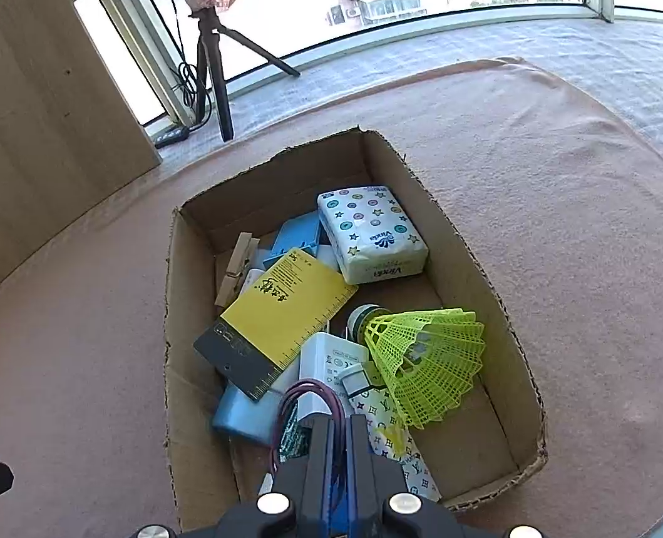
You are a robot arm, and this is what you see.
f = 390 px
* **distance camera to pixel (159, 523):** 8 inches
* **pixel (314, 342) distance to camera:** 8 inches
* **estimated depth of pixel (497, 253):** 10 inches
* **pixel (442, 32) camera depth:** 23 inches
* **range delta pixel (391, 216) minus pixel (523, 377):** 4 inches
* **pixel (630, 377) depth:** 7 inches
